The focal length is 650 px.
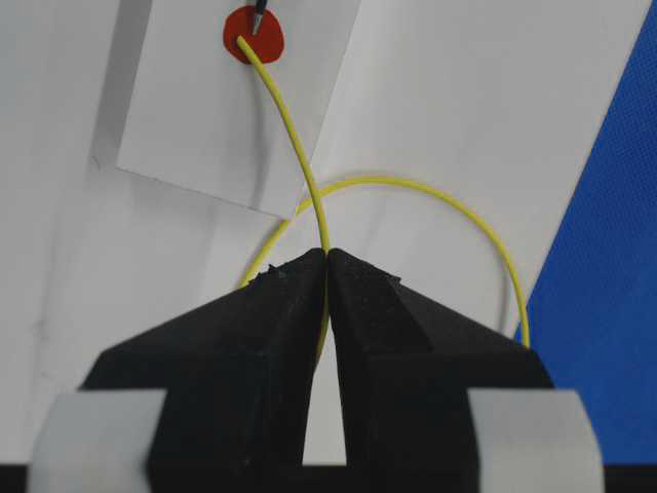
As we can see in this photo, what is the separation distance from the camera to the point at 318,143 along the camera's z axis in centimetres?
20.8

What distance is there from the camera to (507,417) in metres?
0.07

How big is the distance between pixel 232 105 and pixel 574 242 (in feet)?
0.42

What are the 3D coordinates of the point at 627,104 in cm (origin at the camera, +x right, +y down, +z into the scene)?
(10.3, -4.6, 21.5)

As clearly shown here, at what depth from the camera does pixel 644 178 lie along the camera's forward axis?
0.735ft

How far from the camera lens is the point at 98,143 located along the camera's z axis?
0.20 m

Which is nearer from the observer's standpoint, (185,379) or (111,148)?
(185,379)

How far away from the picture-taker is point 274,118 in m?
0.19

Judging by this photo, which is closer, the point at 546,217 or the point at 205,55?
the point at 205,55

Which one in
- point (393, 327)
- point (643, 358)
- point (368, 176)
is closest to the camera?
point (393, 327)

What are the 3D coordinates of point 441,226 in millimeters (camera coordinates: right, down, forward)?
(42, -5, 219)

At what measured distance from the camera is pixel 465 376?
0.07 m

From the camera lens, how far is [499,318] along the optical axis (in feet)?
0.76

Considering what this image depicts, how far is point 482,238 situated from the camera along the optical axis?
0.724ft

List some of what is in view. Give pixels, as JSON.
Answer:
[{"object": "solder", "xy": [299, 154]}, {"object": "soldering iron", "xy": [259, 10]}]

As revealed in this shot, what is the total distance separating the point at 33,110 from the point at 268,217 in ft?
0.26

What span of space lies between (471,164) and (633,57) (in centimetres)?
6.2
